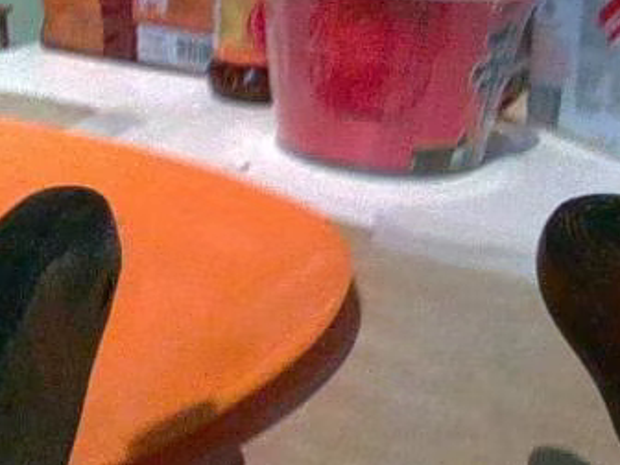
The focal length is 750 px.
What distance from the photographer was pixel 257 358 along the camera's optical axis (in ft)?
0.549

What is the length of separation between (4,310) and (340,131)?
263 mm

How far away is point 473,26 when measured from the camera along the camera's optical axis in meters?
0.297

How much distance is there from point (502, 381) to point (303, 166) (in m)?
0.173

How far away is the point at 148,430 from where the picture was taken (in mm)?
146

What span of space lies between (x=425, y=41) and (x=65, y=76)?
0.273 meters

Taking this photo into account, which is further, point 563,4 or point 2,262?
point 563,4

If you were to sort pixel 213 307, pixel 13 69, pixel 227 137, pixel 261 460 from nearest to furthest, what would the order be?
1. pixel 261 460
2. pixel 213 307
3. pixel 227 137
4. pixel 13 69

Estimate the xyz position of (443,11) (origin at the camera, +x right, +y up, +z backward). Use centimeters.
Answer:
(5.2, 8.7, -28.9)

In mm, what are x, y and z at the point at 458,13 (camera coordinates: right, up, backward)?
(59, 87, -291)

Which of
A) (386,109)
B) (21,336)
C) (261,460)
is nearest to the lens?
(21,336)

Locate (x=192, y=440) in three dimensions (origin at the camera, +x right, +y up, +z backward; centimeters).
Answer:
(-2.5, -4.3, -15.8)

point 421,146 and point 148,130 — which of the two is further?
point 148,130

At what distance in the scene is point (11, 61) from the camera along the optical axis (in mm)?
502

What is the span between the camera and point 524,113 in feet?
1.474

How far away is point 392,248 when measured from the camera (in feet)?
0.848

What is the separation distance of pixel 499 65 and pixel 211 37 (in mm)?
224

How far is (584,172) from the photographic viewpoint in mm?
359

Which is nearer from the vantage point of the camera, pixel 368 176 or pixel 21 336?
pixel 21 336

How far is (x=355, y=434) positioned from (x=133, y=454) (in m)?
0.050

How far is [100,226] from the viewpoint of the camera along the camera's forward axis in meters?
0.093

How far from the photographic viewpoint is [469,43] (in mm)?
301

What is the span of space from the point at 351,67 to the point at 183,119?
0.129 m
